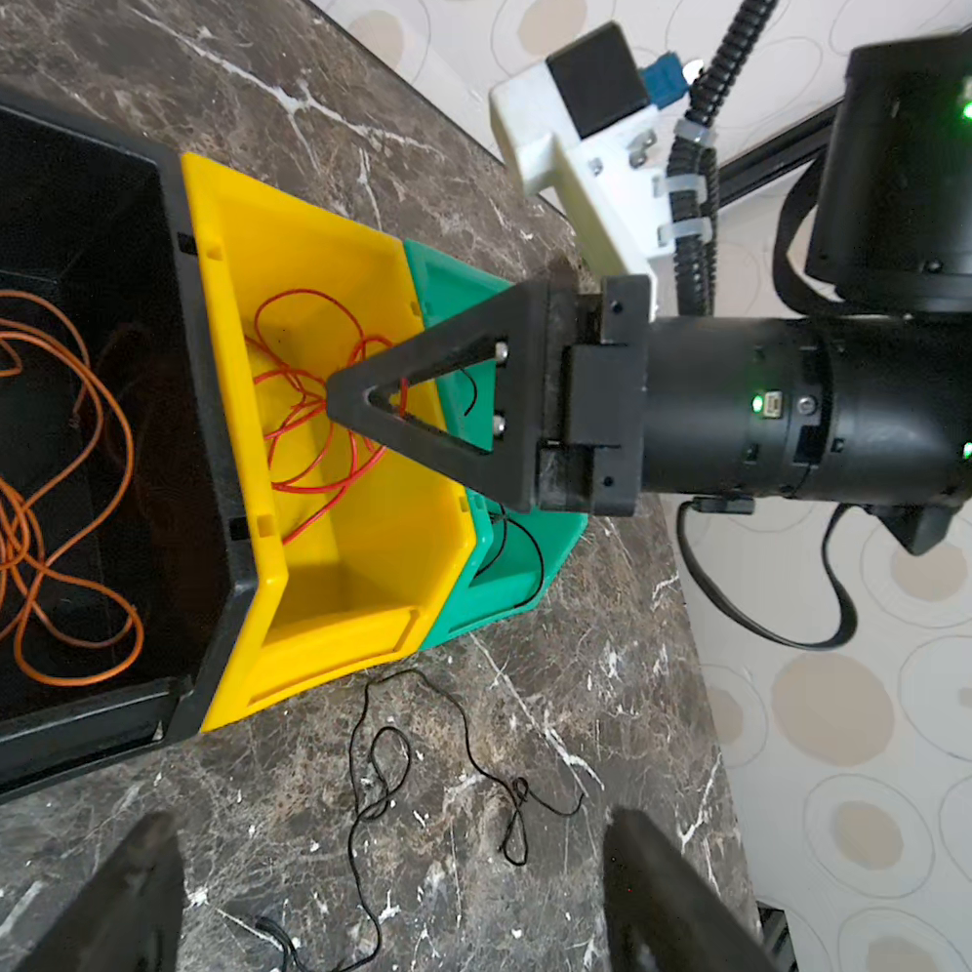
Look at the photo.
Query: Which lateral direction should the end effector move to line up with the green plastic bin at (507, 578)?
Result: right
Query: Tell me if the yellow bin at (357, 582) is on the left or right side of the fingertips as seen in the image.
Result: left
